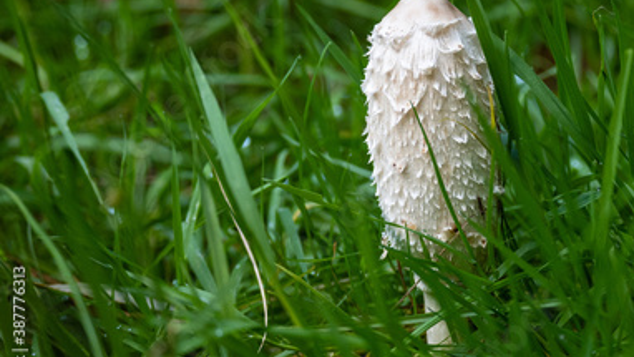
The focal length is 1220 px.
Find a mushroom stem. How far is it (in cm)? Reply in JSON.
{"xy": [438, 327], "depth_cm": 49.1}
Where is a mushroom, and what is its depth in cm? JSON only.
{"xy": [448, 122], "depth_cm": 44.7}
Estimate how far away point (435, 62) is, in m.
0.440
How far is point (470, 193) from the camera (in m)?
0.458
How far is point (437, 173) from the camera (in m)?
0.439
